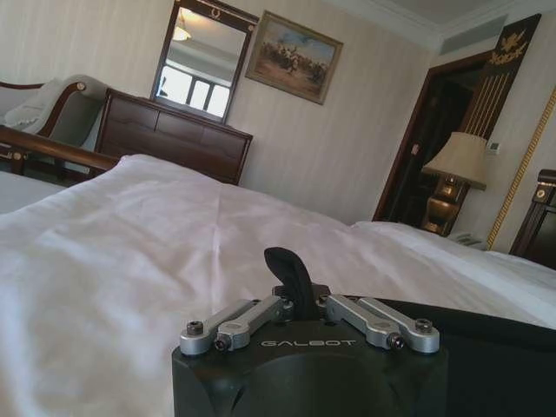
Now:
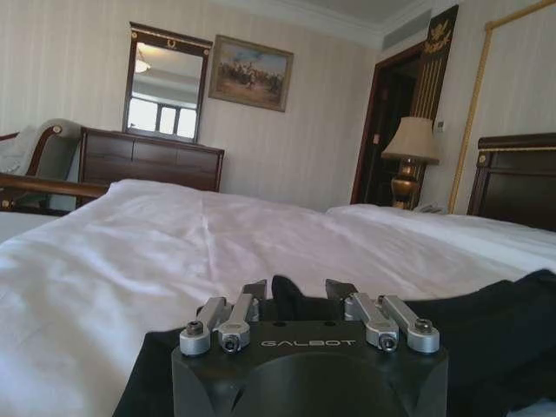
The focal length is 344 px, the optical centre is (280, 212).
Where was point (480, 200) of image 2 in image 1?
[529, 240]
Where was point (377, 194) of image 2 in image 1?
[406, 208]
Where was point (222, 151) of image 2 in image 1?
[250, 137]
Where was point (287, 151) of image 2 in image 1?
[318, 147]
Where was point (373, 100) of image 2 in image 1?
[419, 107]
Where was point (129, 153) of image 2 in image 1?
[153, 123]
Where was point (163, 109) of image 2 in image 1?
[197, 82]
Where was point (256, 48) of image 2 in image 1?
[304, 31]
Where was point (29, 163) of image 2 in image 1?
[48, 117]
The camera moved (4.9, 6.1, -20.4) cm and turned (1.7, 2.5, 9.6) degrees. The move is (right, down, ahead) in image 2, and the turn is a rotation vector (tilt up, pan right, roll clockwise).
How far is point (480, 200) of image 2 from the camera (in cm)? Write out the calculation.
In image 1: (529, 240)
Lens distortion: small
Without the rotation = (529, 240) rotated by (-1.7, -2.5, -9.6) degrees = (509, 210)
Parallax in x = 509 − 480 = 29 px
Pixels from centre = 509 − 280 = 229 px
Depth = (focal length × move right − pixels from centre × move ahead) / parallax = (344 × 4.9 − 229 × (-20.4)) / 29 = (1685.6 − (-4671.6)) / 29 = 6357.2 / 29 = 219.2 cm
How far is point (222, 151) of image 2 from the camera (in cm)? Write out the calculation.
In image 1: (250, 137)
Lens distortion: small
Without the rotation = (250, 137) rotated by (-1.7, -2.5, -9.6) degrees = (224, 154)
Parallax in y = 154 − 151 = 3 px, too small to triangulate
Depth by eye ≈ 307.1 cm
